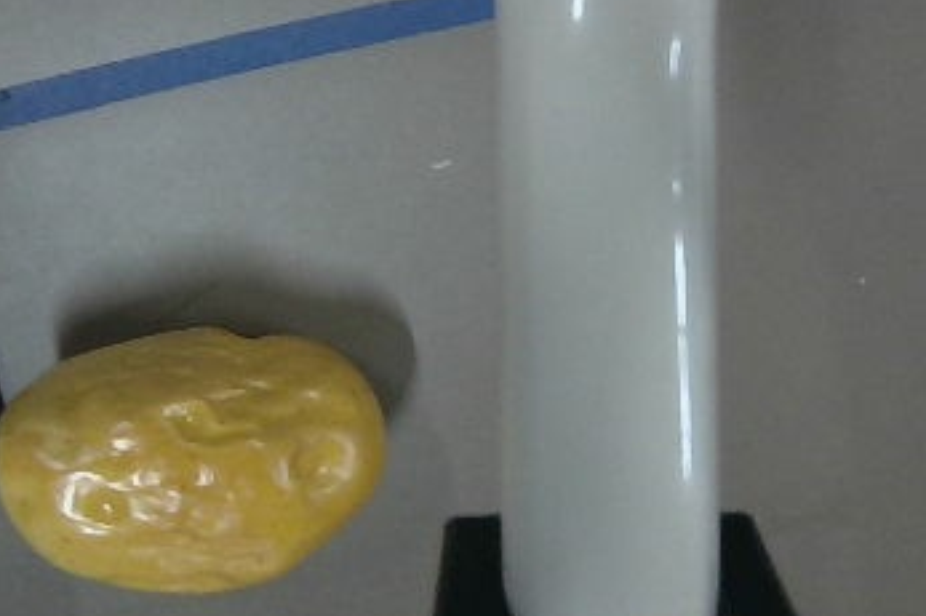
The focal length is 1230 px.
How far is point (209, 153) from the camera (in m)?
0.313
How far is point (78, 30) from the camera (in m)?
0.300
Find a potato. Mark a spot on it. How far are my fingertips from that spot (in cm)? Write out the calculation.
Where the fingertips would meet: at (601, 599), depth ~ 16.0 cm
Potato: at (190, 457), depth ~ 28.7 cm
Forward = object depth - fingertip depth = 28.7 - 16.0 = 12.7 cm
Right of the fingertips ~ -8.7 cm
Down from the fingertips ~ 1.5 cm
Distance = sqrt(forward**2 + right**2 + down**2) = sqrt(12.7**2 + (-8.7)**2 + 1.5**2) = 15.5 cm
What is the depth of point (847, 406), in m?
0.356
